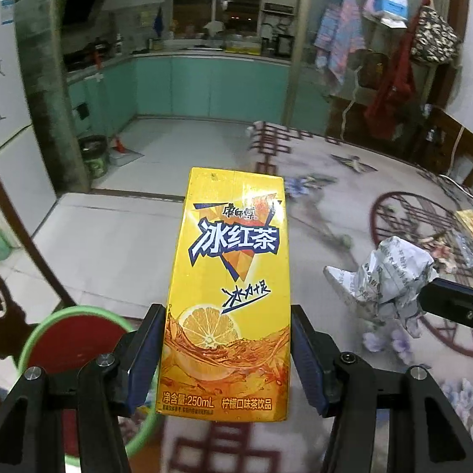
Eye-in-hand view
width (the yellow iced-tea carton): 2.2 inches
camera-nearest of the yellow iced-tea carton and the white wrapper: the yellow iced-tea carton
